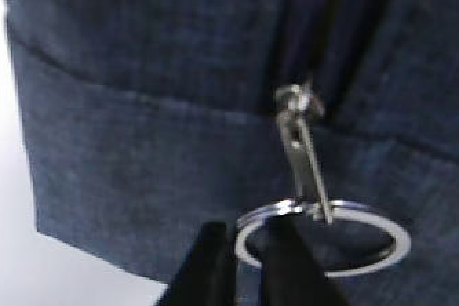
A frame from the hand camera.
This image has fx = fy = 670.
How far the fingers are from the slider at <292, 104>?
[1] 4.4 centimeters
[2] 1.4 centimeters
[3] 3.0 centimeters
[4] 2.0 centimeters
1
